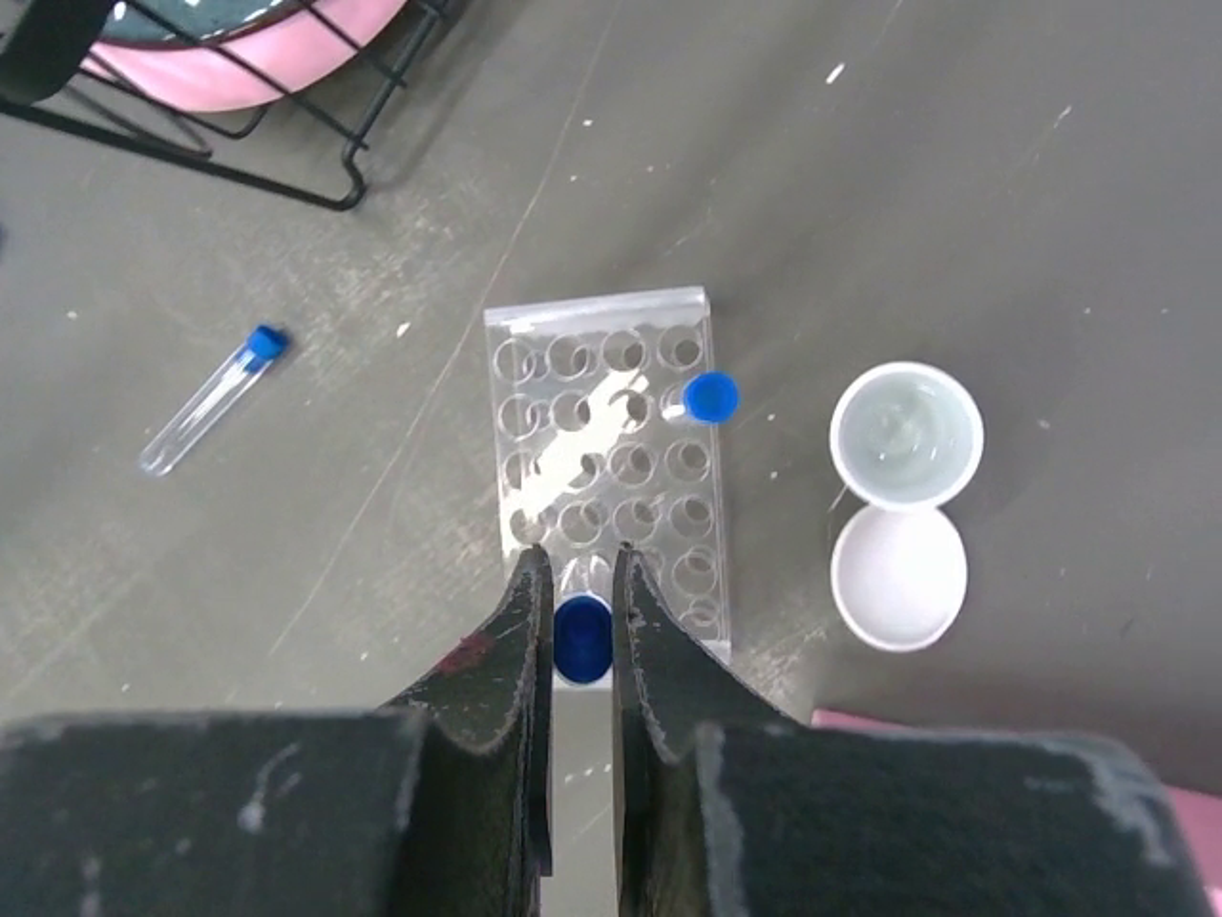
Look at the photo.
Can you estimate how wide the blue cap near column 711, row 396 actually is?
14 mm

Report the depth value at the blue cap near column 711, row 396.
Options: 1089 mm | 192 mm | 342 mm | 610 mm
192 mm

